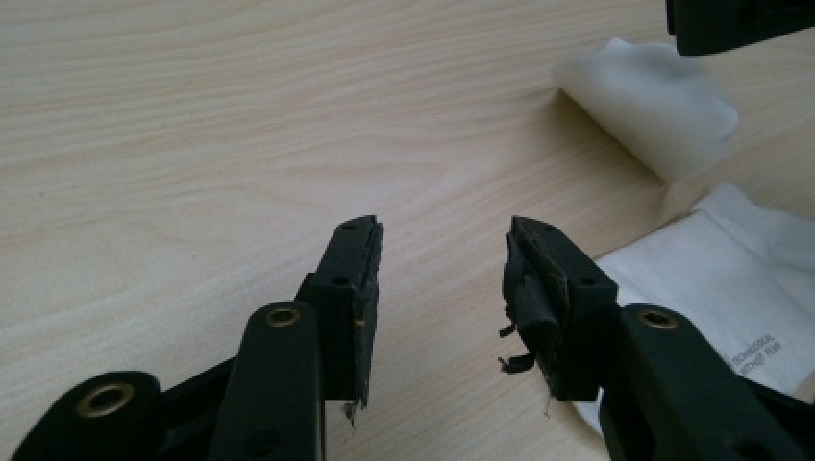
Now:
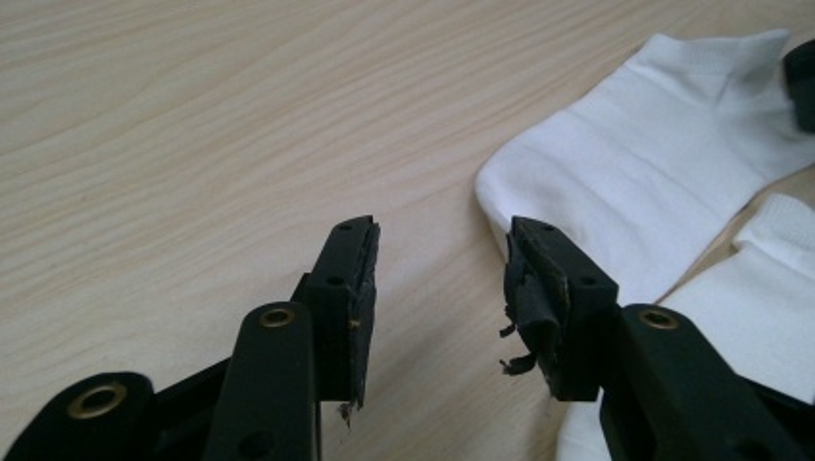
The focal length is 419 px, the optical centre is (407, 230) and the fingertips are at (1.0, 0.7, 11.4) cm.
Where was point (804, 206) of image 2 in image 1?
[738, 190]
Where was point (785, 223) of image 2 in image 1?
[727, 205]
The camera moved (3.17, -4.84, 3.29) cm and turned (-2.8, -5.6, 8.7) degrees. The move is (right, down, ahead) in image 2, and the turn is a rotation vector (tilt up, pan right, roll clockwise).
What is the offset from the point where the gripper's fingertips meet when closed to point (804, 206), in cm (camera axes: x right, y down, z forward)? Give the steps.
Same point in image 1: (738, 190)
Lens distortion: small
Without the rotation = (738, 190) rotated by (2.8, 5.6, -8.7) degrees = (801, 107)
Parallax in y = 107 - 206 = -99 px
Pixels from centre = 107 - 230 = -123 px
Depth = (focal length * move down - pixels from centre * move ahead) / parallax = (419 * (-4.84) - (-123) * 3.29) / (-99) = (-2027.96 - (-404.67)) / (-99) = -1623.29 / (-99) = 16.4 cm
Right of the camera: about 15.7 cm
Down from the camera: about -1.0 cm
Offset = (right, down, depth) - fingertips = (15.7, -1.0, 16.4) - (1.0, 0.7, 11.4) = (14.7, -1.7, 5.0) cm
Between the fingers? no
